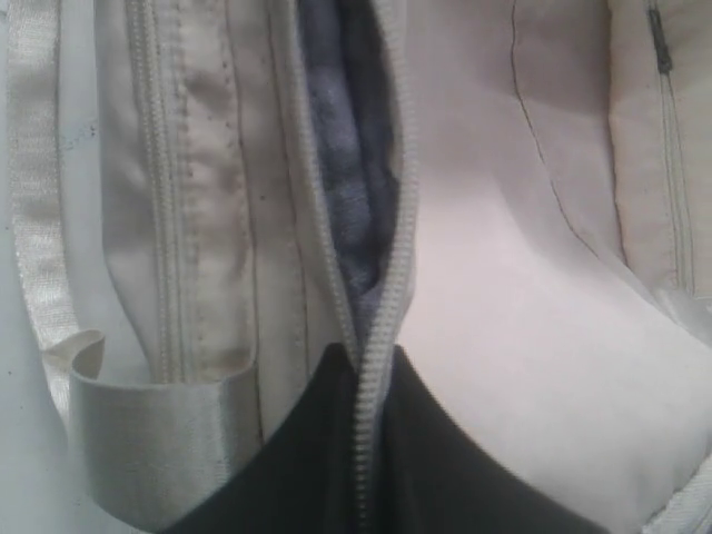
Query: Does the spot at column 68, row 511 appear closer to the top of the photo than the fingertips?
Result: No.
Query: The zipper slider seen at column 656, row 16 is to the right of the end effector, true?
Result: Yes.
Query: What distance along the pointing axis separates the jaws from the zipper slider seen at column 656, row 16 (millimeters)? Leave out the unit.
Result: 252
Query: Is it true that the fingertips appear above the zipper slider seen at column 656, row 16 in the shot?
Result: No.
